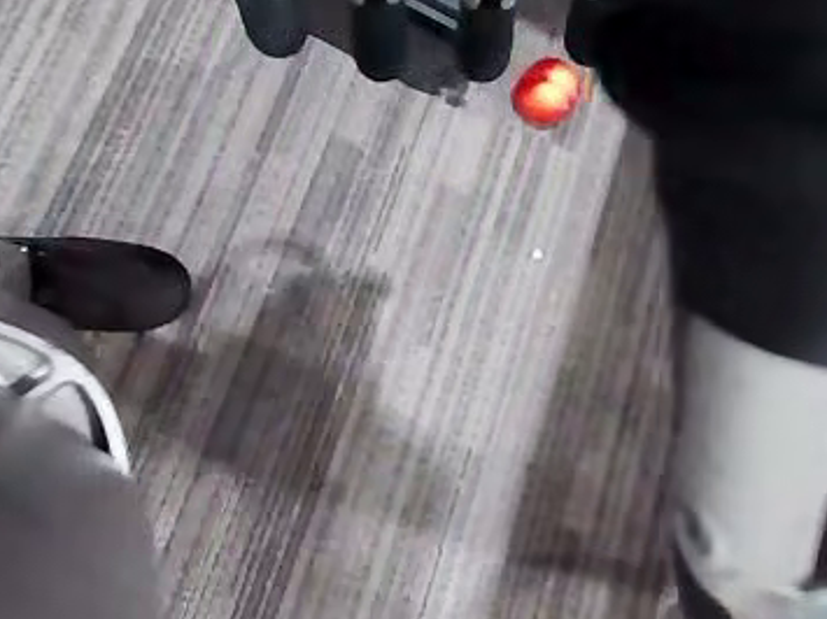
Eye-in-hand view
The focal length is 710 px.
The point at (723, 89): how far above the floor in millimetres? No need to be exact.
528 mm
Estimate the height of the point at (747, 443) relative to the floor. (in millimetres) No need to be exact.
505 mm
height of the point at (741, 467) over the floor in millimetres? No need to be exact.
502 mm
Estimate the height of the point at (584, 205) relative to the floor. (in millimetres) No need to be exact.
0 mm
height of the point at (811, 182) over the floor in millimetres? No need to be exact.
529 mm
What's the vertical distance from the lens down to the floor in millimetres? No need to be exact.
578 mm
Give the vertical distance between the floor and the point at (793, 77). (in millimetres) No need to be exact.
533 mm
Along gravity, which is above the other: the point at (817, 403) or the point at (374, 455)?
the point at (817, 403)
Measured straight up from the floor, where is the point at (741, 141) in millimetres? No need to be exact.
527 mm
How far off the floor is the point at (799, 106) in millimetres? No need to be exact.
532 mm
